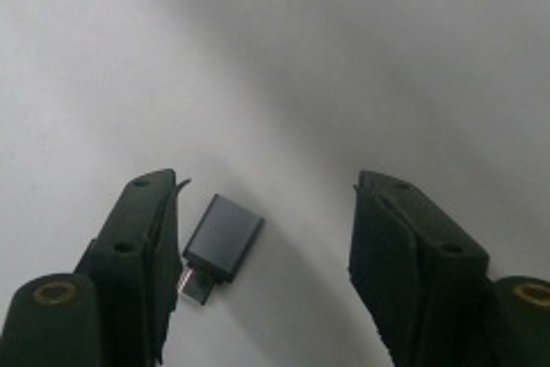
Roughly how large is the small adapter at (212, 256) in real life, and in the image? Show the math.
Physical span ≈ 2.7 cm
Edges: (190, 296), (241, 205)
Span in the image = √((241 − 190)² + (296 − 205)²) = 104 px
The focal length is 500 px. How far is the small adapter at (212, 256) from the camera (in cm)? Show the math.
Depth = focal length × physical span / span in the image = 500 × 2.7 / 104 = 13.0 cm
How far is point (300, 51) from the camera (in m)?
0.140
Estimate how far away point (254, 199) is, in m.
0.134
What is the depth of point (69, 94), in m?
0.145
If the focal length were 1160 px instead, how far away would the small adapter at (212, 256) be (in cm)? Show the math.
Depth = focal length × physical span / span in the image = 1160 × 2.7 / 104 = 30.1 cm
